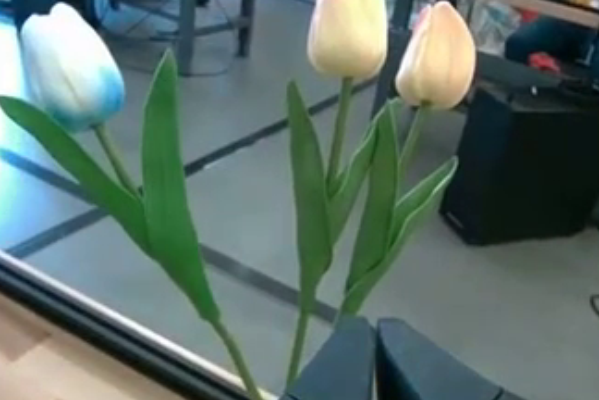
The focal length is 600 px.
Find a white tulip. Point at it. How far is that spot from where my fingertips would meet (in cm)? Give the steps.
Where the fingertips would meet: pixel (385, 348), depth ≈ 10.9 cm
White tulip: pixel (74, 76), depth ≈ 21.6 cm
Forward = object depth - fingertip depth = 21.6 - 10.9 = 10.7 cm
Right of the fingertips ≈ -10.2 cm
Down from the fingertips ≈ -7.9 cm
Distance = sqrt(forward^2 + right^2 + down^2) = sqrt(10.7^2 + (-10.2)^2 + (-7.9)^2) = 16.8 cm
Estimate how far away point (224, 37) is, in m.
3.88
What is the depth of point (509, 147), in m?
2.09
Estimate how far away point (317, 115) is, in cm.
315.3
